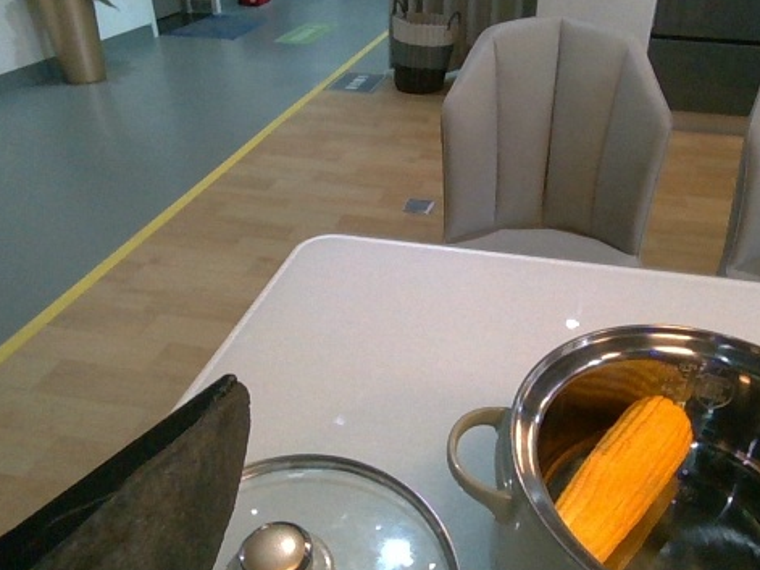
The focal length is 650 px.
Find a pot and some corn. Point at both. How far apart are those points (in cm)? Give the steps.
Pot: pixel (723, 569), depth: about 40.4 cm
Corn: pixel (631, 467), depth: about 40.9 cm
Gap across the image: about 8.5 cm
Depth gap = 40.9 - 40.4 = 0.5 cm
Total distance = sqrt(gap across the image^2 + depth gap^2) = sqrt(8.5^2 + 0.5^2) = 8.5 cm
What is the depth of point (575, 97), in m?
1.390
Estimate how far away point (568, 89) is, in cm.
139.1
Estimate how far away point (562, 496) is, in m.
0.402
